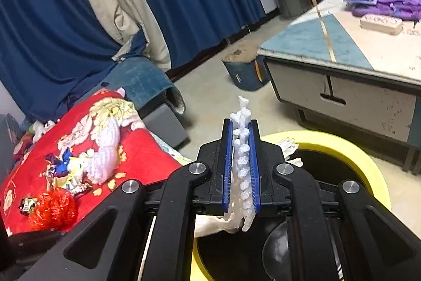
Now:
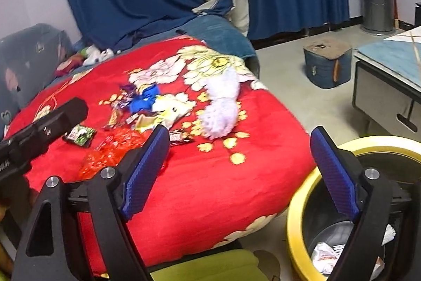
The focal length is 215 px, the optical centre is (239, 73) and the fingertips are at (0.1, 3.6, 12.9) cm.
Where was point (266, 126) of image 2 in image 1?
[137, 162]
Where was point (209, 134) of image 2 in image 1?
[96, 181]
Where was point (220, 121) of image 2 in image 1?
[97, 169]
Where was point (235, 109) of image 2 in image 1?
[111, 154]
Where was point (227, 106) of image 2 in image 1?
[100, 155]
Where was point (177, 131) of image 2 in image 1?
[83, 183]
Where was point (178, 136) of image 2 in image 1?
[83, 187]
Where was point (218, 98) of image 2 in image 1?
[101, 148]
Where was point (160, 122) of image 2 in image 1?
[70, 179]
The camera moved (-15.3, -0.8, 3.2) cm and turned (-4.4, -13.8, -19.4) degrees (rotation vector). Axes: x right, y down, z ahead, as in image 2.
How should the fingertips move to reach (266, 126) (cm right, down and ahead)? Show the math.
In image 1: (137, 162)
Lens distortion: too large to triangulate
Estimated depth ≈ 28.8 cm
Right of the camera = (x - centre x) · depth / focal length = (266 - 239) · 28.8 / 215 = 3.6 cm
Down from the camera = (y - centre y) · depth / focal length = (126 - 73) · 28.8 / 215 = 7.1 cm
Offset = (right, down, depth) - fingertips = (3.6, 7.1, 28.8) - (0.1, 3.6, 12.9) = (3.5, 3.5, 15.9) cm
Would closing now pinch that exact spot? no
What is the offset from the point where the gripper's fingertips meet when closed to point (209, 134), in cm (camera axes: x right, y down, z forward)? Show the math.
In image 1: (96, 181)
Lens distortion: too large to triangulate
Estimated depth ≈ 27.0 cm
Right of the camera ≈ -3.9 cm
Down from the camera ≈ 7.9 cm
Offset = (right, down, depth) - fingertips = (-3.9, 7.9, 27.0) - (0.1, 3.6, 12.9) = (-4.0, 4.3, 14.1) cm
Would closing now pinch that exact spot? no
